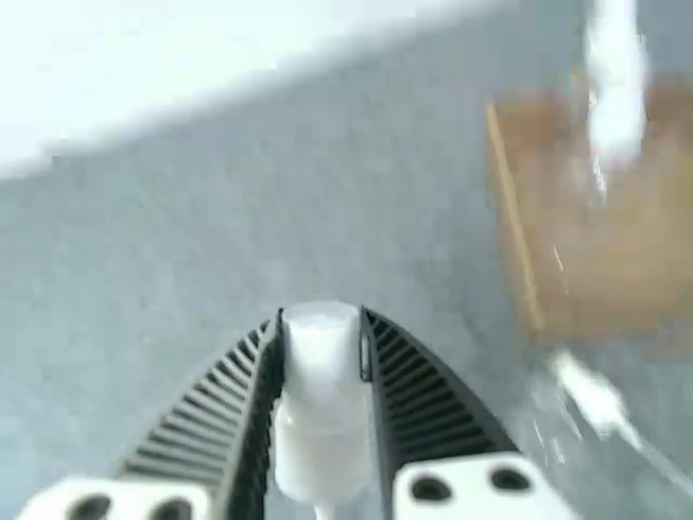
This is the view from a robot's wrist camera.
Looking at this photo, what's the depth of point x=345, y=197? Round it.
Roughly 41 centimeters from the viewpoint.
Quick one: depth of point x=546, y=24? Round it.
Estimated at 45 centimeters.
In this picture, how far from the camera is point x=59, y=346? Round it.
About 41 centimeters.
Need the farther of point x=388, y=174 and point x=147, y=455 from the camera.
Point x=388, y=174 is deeper.
